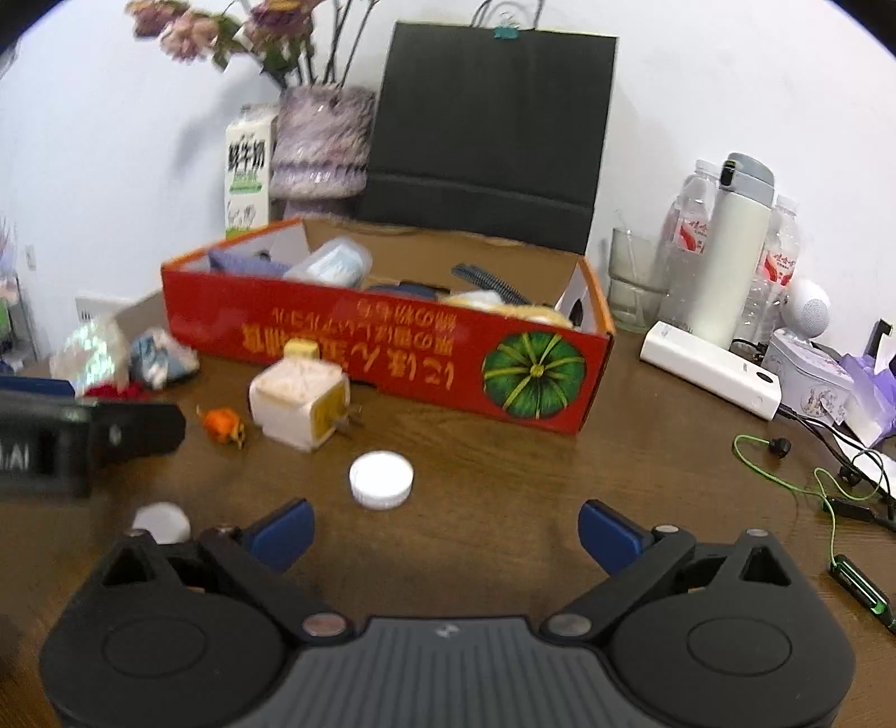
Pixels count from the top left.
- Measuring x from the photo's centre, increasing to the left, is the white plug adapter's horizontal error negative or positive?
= positive
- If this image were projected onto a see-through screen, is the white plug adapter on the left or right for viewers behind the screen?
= right
